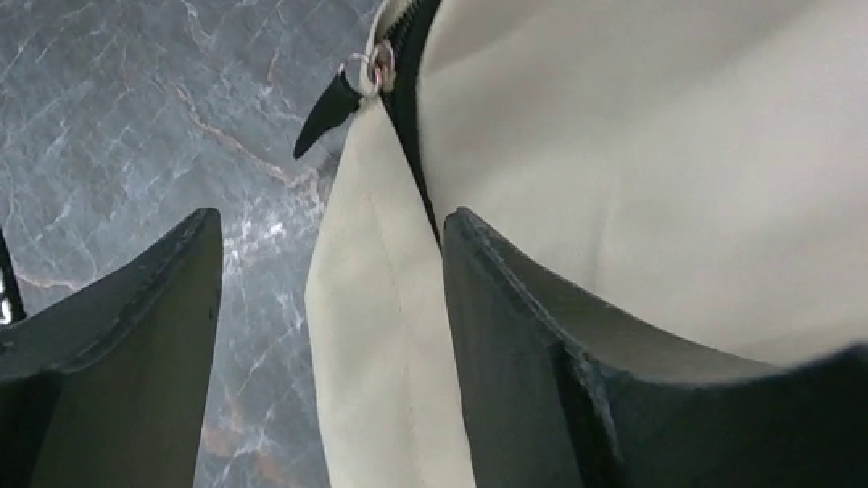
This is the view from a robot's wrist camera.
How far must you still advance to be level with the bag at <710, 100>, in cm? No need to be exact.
4 centimetres.
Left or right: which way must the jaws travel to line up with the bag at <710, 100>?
Right.
